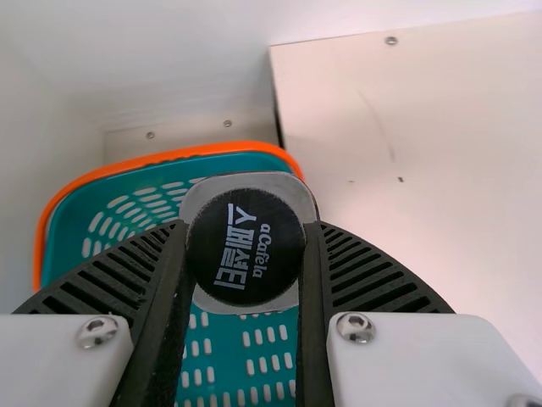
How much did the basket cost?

I can't tell what the basket cost just from looking at it.

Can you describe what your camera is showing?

My gripper is holding a container with a round, dark, labelled end above a teal basket with an orange rim, with pale walls and a white panel around it.

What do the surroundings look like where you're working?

It's a plain white or off-white space with pale walls and a flat panel fixed with screws.

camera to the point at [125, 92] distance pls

507 mm

